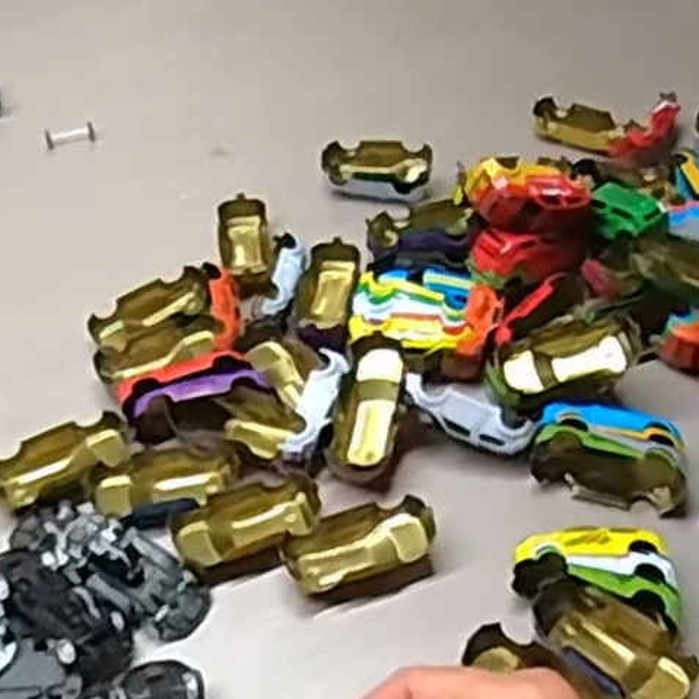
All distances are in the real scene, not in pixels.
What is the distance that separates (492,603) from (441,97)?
0.387m

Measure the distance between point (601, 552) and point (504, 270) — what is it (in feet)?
0.512

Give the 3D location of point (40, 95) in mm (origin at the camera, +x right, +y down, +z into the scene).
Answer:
(-203, -167, 686)

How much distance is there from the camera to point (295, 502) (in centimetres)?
47.5

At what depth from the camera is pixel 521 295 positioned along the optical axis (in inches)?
21.36

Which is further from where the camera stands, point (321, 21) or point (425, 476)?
point (321, 21)

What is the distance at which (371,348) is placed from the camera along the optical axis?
50.2 cm

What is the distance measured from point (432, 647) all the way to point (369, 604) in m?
0.032

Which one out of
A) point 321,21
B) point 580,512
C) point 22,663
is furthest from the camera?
point 321,21

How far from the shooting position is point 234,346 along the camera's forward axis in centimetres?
51.3

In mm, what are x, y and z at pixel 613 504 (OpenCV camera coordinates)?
(118, 69, 479)

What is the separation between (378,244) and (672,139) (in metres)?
0.219

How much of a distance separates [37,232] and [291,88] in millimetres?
208

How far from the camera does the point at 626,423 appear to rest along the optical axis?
47.8cm

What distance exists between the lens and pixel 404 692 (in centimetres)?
34.8

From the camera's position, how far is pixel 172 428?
48.9cm

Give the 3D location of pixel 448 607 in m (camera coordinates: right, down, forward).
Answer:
(0.041, 0.105, 0.443)

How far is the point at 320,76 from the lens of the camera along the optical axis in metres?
0.739

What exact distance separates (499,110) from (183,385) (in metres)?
0.321

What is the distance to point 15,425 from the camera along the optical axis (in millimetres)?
495

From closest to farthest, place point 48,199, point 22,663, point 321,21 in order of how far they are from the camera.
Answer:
point 22,663 < point 48,199 < point 321,21

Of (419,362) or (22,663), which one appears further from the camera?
(419,362)

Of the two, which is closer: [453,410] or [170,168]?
[453,410]
